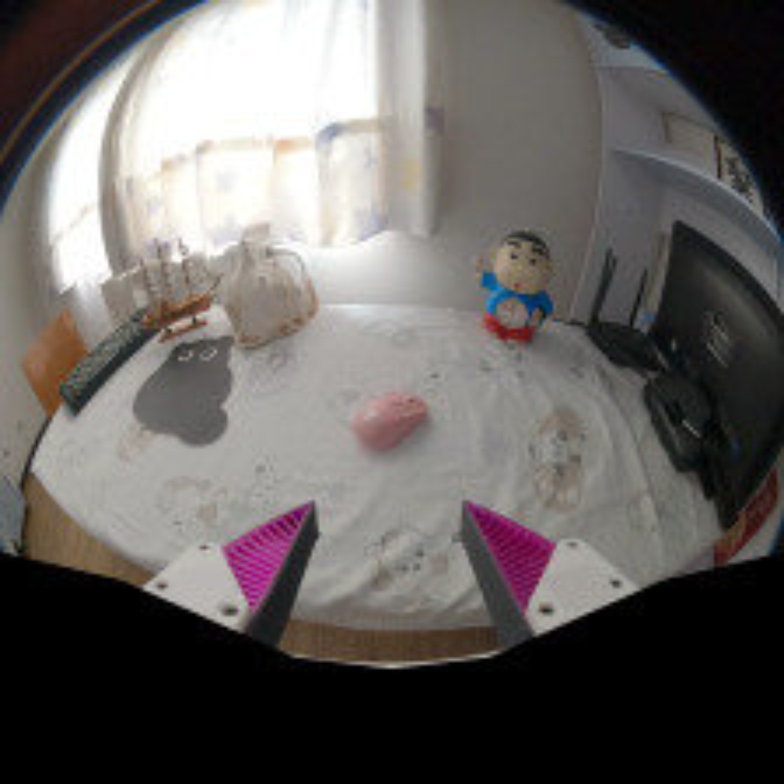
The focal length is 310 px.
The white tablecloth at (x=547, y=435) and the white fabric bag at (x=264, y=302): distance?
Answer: 53.0 cm
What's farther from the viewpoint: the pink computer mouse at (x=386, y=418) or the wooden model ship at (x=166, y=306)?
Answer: the wooden model ship
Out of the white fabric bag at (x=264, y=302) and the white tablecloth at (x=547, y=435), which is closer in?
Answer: the white tablecloth
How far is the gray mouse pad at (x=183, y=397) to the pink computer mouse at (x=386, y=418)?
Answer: 35.4 cm
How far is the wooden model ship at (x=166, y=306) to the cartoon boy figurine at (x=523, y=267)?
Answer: 73.3 cm
